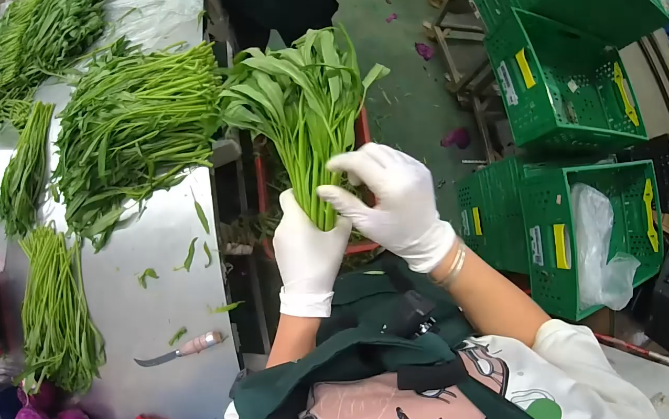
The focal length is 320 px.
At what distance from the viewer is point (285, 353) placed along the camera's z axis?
332 mm

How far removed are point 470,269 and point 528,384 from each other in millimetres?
135

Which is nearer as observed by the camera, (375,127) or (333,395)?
(333,395)

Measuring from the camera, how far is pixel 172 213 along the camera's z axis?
542 millimetres

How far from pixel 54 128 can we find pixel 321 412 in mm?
833

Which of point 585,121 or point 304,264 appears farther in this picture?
point 585,121

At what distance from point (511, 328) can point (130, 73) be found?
71.3cm

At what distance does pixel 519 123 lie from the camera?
0.835 metres

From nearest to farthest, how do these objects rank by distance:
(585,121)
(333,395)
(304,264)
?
(333,395) → (304,264) → (585,121)

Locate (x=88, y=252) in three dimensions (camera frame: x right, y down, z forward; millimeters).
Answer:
(-509, 75, 521)

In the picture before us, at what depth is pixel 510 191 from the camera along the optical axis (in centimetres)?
99.3

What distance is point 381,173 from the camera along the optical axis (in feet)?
0.870

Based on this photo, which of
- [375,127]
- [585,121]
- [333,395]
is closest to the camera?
[333,395]

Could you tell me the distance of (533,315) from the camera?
0.990 feet

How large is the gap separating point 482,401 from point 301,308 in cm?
20.5

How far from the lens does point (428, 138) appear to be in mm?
1446

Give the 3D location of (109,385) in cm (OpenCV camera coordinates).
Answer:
(-48.9, 37.0, 49.5)

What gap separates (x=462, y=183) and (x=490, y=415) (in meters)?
1.334

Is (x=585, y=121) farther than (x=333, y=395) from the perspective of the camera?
Yes

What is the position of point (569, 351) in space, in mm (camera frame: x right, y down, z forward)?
(236, 130, 231)

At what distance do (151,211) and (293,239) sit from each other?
0.367 meters

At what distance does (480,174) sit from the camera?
3.951 feet

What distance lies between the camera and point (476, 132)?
4.596 feet
